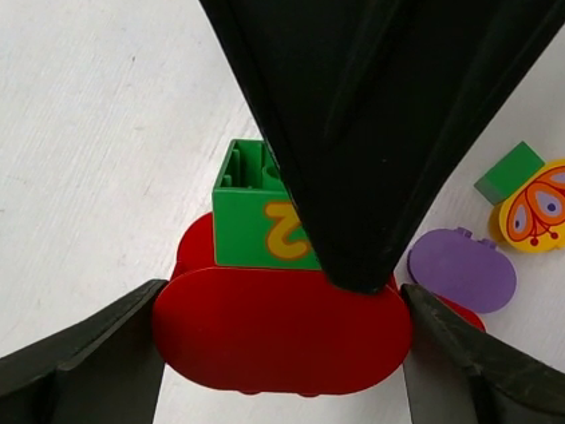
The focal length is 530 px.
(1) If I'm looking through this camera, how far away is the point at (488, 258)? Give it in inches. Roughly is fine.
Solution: 12 in
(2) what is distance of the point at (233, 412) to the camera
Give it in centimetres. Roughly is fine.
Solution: 35 cm
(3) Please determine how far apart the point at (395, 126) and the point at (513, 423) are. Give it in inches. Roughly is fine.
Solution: 2 in
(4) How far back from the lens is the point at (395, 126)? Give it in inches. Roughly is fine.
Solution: 4 in
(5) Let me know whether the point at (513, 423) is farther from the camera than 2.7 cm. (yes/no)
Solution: yes
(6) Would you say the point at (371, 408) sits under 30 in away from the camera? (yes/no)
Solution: yes
